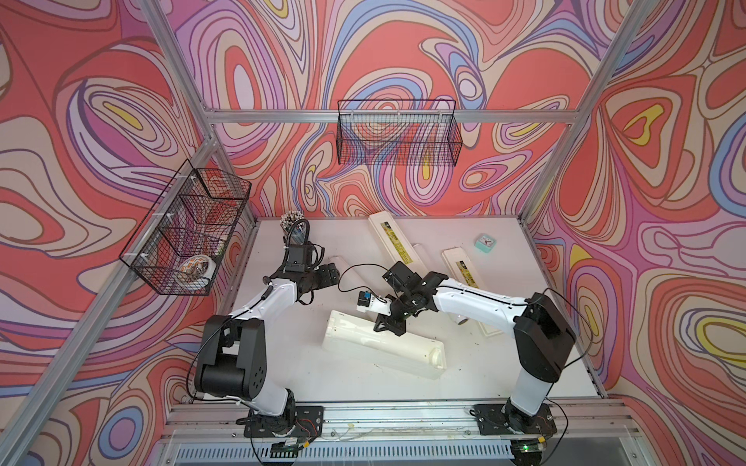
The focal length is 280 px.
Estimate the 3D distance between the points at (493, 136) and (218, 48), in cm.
88.4
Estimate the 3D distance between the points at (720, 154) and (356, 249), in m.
0.895
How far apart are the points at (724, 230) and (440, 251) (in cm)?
69.8
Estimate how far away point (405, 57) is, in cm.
81.3
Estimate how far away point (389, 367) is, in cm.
83.9
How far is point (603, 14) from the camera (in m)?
0.732
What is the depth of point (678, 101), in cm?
62.3
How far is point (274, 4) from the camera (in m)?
0.720
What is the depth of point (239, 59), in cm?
80.5
